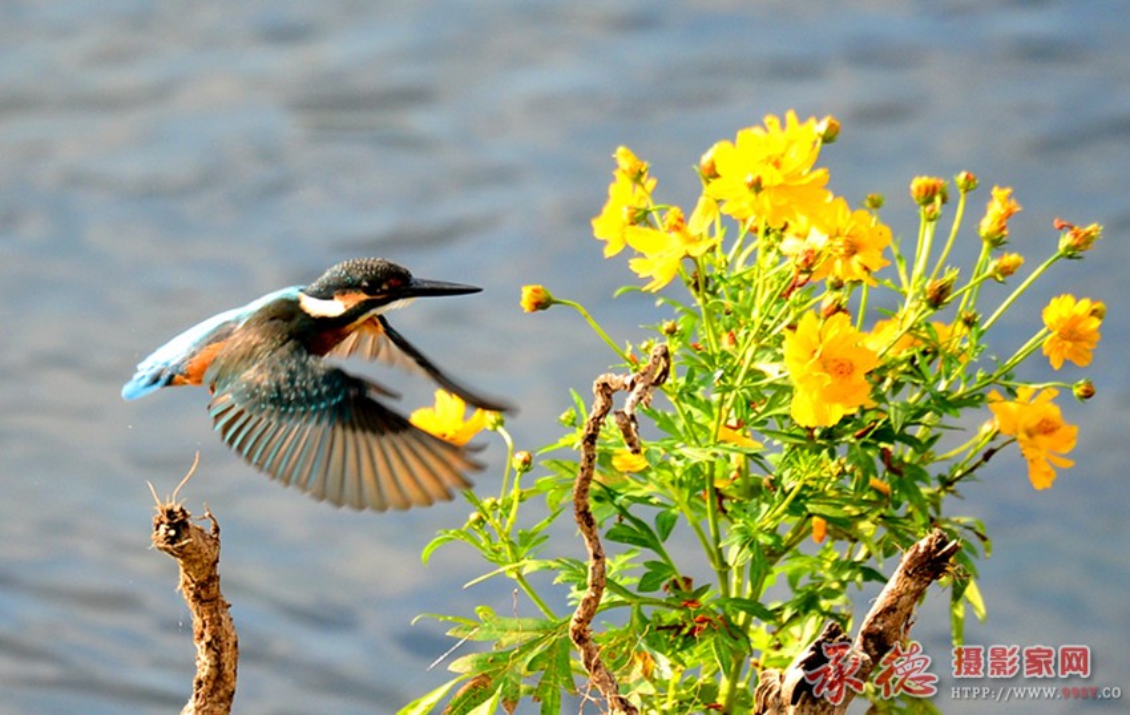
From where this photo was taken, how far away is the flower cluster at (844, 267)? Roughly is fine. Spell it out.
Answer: Ninety-one centimetres
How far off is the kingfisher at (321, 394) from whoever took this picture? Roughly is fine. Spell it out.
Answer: One hundred two centimetres
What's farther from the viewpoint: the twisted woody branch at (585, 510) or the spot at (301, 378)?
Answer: The spot at (301, 378)
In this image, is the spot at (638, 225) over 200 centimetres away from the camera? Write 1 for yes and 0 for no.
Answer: 0
